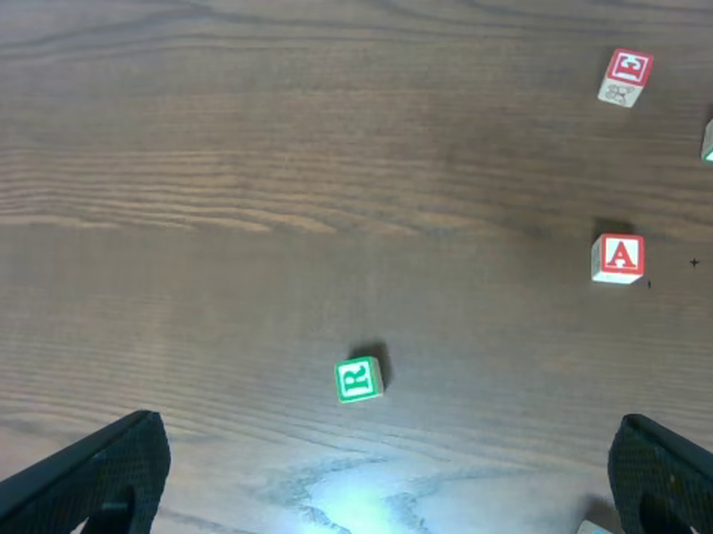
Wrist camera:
<question>Estimate the camera's range to pixel (710,349).
[A] 1157 millimetres
[B] 341 millimetres
[C] 185 millimetres
[D] 628 millimetres</question>
<answer>[B] 341 millimetres</answer>
<question>I need to know: is pixel (24,40) nearer the camera than pixel (193,445) is?
[A] No
[B] Yes</question>
<answer>[A] No</answer>
<question>What depth does the camera see pixel (577,155) at?
[A] 657 millimetres
[B] 1090 millimetres
[C] 396 millimetres
[D] 1808 millimetres</question>
<answer>[C] 396 millimetres</answer>
<question>Which is at less depth: pixel (520,322) or pixel (92,300)?
[A] pixel (520,322)
[B] pixel (92,300)</question>
<answer>[A] pixel (520,322)</answer>
<question>What's the range from the camera to pixel (594,79)?
[A] 827 millimetres
[B] 408 millimetres
[C] 1677 millimetres
[D] 201 millimetres</question>
<answer>[B] 408 millimetres</answer>
